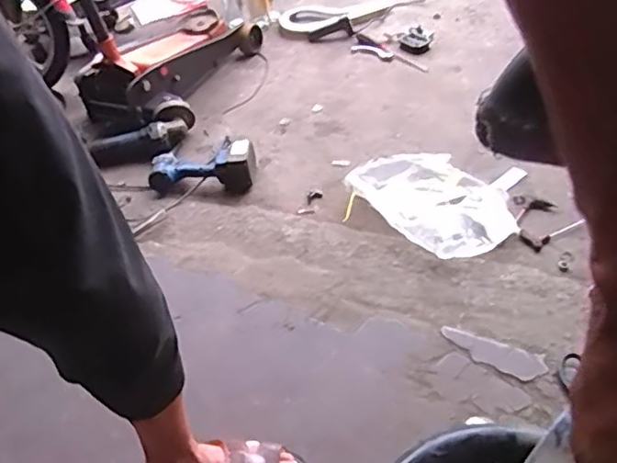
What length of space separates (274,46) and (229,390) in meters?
1.23

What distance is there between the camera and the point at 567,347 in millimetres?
992

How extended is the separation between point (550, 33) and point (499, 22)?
1.74 m

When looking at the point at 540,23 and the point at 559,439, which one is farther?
the point at 559,439

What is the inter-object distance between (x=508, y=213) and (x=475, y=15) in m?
0.93

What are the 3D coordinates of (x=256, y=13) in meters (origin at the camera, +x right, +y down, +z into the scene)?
(-0.167, -0.704, 2.006)

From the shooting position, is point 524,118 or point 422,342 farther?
point 422,342

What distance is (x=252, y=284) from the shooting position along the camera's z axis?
3.839 ft

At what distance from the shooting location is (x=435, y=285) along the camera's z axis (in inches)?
44.45

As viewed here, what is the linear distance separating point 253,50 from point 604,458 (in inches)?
70.92

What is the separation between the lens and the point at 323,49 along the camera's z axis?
1.93 metres

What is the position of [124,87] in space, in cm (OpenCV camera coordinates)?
(-45.7, -35.6, 154.1)

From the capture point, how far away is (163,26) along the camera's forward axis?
84.75 inches

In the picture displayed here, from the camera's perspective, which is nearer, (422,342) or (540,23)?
(540,23)

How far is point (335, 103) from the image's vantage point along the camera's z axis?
5.508 ft

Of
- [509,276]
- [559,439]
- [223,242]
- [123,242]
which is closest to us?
[559,439]

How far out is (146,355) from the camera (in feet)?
1.93

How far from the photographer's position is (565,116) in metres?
0.19

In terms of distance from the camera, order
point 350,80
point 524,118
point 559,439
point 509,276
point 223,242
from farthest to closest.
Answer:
point 350,80 → point 223,242 → point 509,276 → point 559,439 → point 524,118

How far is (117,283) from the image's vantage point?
0.52 metres

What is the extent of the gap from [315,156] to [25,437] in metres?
0.87

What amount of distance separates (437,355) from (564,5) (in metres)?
0.89

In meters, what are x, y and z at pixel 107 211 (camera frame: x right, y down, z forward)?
(-0.169, -0.017, 0.524)
